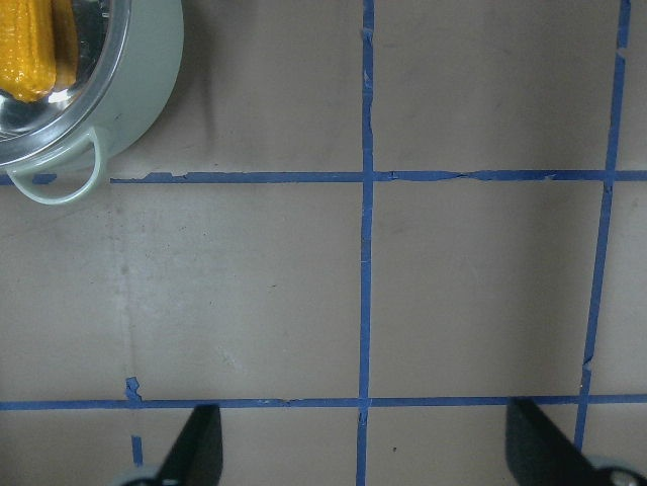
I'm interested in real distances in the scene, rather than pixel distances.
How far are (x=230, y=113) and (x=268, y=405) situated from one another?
300 millimetres

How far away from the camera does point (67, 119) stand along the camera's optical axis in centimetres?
31.1

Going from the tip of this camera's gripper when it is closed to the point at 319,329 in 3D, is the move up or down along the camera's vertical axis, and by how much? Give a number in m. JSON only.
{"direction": "down", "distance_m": 0.032}

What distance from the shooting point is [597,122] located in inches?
17.39

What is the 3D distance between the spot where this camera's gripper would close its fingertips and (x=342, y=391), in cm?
34.7

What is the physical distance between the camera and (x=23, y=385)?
48.7cm

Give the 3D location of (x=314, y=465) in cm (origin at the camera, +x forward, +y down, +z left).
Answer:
(50.9, 24.6, 1.6)

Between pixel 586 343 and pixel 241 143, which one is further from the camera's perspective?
pixel 586 343

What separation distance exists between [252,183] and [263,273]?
0.090 metres

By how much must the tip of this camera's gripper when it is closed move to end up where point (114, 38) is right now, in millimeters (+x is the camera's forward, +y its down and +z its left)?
(144, -191, 151)

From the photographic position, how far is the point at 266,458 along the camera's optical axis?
0.506m

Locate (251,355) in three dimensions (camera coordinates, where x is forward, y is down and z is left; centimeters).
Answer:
(48.4, 12.0, 8.1)

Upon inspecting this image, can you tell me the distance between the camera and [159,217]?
0.455 m

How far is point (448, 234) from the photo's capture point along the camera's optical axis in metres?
0.461

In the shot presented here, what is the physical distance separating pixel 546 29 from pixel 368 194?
0.220 meters

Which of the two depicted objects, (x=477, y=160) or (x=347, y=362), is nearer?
(x=477, y=160)

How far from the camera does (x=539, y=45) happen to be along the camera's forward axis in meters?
0.427

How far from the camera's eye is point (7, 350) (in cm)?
47.9

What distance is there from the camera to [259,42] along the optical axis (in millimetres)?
425

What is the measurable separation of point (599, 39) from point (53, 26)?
47.3 centimetres

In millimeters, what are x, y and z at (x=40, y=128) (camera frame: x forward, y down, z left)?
(316, -76, 196)

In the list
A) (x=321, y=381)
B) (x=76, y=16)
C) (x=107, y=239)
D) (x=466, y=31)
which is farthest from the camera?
(x=321, y=381)

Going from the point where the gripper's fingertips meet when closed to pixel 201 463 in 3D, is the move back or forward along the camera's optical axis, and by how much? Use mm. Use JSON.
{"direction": "back", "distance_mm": 37}

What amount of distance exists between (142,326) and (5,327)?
14.0 centimetres

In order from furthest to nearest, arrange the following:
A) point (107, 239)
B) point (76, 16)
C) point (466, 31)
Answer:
point (107, 239) > point (466, 31) > point (76, 16)

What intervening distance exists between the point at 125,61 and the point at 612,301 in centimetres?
49.2

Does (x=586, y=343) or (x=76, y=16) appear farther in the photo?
(x=586, y=343)
